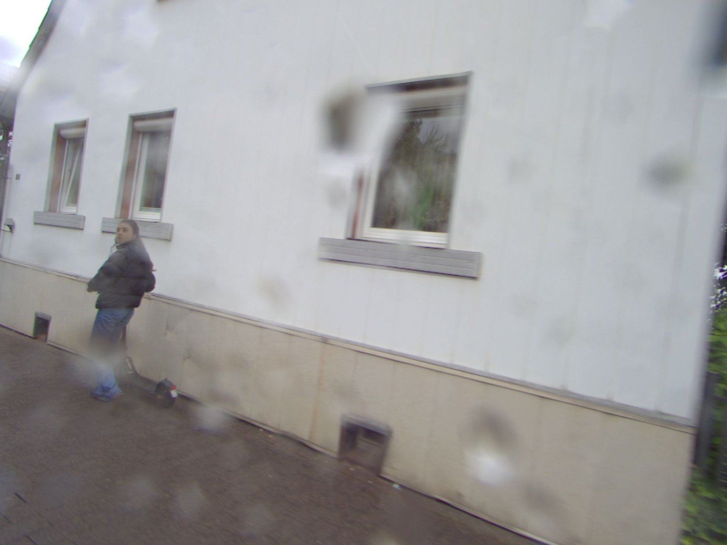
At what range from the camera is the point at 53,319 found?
604 cm

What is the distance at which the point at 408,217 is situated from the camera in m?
3.99

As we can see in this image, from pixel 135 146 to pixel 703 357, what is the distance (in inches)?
240

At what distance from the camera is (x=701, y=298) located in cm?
253

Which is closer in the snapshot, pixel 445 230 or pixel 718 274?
pixel 718 274

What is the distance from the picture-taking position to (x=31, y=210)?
22.3ft

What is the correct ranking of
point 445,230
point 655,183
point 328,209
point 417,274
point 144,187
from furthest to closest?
point 144,187 → point 328,209 → point 445,230 → point 417,274 → point 655,183

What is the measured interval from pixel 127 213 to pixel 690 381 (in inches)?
234

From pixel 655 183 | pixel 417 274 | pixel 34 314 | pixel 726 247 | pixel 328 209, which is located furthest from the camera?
pixel 34 314

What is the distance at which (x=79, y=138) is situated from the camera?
21.3 feet

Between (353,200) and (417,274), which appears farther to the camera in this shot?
(353,200)

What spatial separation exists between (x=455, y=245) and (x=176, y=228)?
3.22 metres

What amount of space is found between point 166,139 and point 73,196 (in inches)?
82.6

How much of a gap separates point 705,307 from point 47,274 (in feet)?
24.3

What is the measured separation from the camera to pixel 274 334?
4023 millimetres

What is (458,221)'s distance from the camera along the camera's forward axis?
330 cm

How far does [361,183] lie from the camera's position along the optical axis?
3881mm

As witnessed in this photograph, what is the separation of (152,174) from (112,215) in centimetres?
75

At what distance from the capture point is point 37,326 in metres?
6.30

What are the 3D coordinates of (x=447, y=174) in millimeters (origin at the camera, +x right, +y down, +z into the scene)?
(729, -817, 3916)

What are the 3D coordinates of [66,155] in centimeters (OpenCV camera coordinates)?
(-447, -170, 670)

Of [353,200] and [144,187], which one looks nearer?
[353,200]

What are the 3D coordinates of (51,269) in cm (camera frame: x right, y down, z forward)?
(-441, -5, 626)
